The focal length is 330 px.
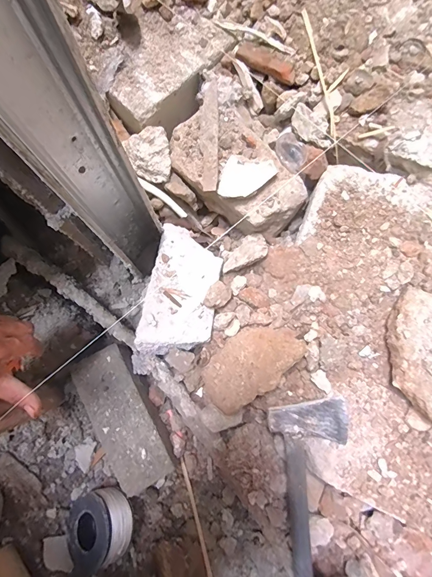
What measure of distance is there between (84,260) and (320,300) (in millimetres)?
380

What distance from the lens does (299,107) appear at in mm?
457

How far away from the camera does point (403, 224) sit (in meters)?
0.42

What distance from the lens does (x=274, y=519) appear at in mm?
415

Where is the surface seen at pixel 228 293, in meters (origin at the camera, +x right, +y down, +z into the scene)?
(0.017, 0.006, 0.435)

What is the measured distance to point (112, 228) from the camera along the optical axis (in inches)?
17.20

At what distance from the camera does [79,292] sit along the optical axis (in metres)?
0.49

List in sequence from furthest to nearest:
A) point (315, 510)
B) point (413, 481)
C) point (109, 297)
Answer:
point (109, 297) → point (315, 510) → point (413, 481)

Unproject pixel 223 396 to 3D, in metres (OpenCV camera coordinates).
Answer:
(0.009, 0.137, 0.419)

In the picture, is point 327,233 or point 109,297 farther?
point 109,297

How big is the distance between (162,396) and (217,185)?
330 mm

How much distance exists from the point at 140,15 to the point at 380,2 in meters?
0.35

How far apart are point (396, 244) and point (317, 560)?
40.3cm

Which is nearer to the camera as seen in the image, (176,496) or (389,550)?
(389,550)

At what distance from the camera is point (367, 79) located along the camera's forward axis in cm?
45.3

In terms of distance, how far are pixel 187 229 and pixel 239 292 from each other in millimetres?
130

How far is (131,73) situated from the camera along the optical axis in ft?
1.48

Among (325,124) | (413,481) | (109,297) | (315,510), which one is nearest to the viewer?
(413,481)

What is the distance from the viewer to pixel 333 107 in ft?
1.47

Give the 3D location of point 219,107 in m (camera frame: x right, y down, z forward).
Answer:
(0.004, -0.250, 0.457)

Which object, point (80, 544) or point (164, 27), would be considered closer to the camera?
point (80, 544)

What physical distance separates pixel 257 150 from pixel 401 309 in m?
0.28

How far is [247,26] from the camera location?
471 millimetres
